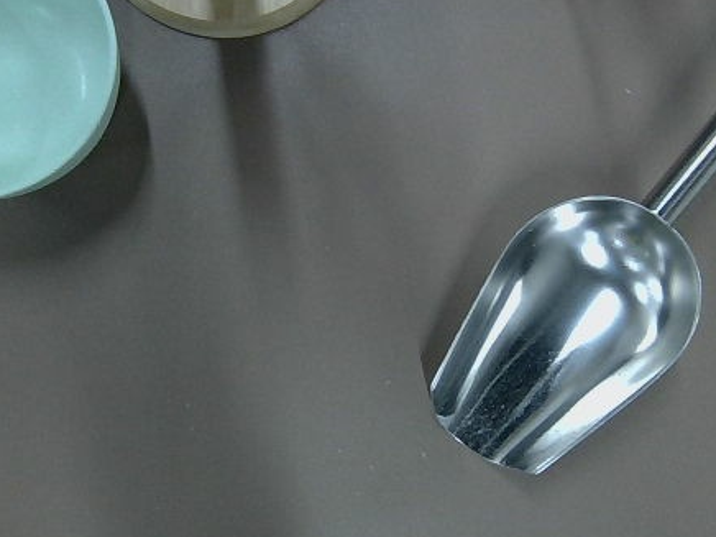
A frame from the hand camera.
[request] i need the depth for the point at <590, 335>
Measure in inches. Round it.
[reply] The camera is 15 in from the point at <590, 335>.
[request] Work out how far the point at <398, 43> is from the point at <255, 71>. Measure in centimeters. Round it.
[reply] The distance is about 8 cm.
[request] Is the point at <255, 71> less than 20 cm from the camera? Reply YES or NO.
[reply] NO
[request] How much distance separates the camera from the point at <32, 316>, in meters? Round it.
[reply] Estimated at 0.40 m.
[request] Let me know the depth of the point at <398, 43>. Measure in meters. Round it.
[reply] I'd estimate 0.41 m.
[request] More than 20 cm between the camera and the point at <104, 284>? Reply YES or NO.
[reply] YES
